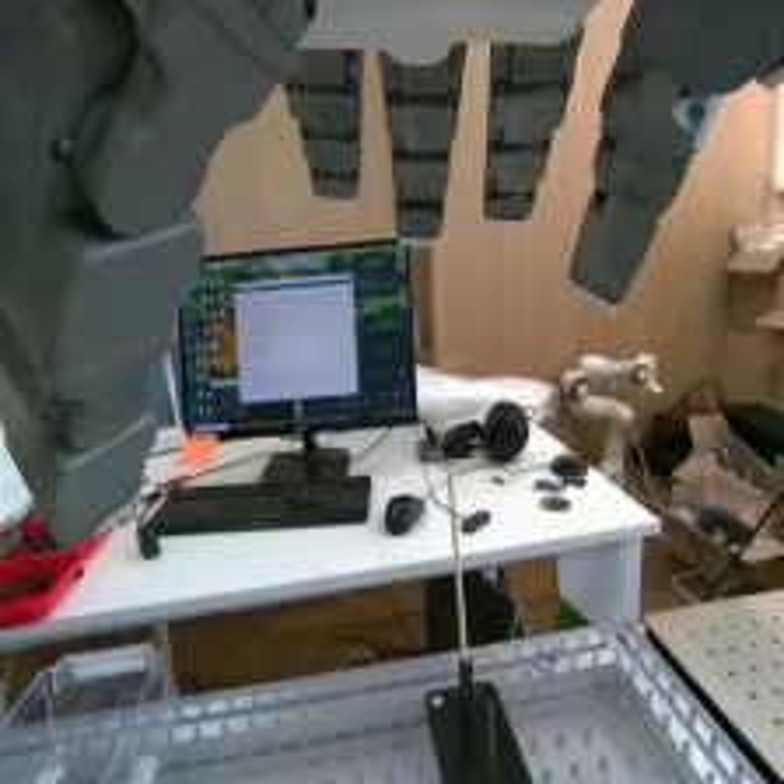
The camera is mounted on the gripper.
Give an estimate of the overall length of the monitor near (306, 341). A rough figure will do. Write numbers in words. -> Twenty-one inches
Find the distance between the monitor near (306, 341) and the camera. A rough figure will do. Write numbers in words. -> Forty-three inches
